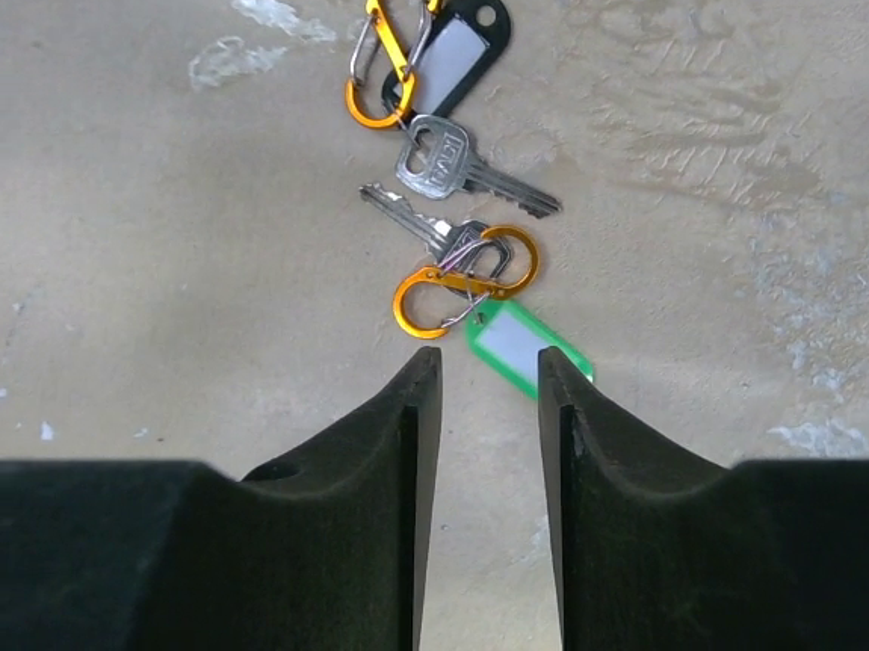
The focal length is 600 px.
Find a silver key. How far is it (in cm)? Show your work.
Location: (451, 168)
Endpoints: (405, 142), (548, 214)
Size in the image = sqrt((548 - 405)**2 + (214 - 142)**2) = 160 px
Physical size ~ 5.1 cm
Depth = focal length * physical size / size in the image = 600 * 5.1 / 160 = 19.1 cm
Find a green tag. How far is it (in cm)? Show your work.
Location: (508, 337)
Endpoints: (507, 378), (548, 327)
Size in the image = sqrt((548 - 507)**2 + (378 - 327)**2) = 65 px
Physical size ~ 2.2 cm
Depth = focal length * physical size / size in the image = 600 * 2.2 / 65 = 20.3 cm
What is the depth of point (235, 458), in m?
0.216
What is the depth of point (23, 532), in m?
0.032
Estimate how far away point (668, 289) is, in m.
0.192
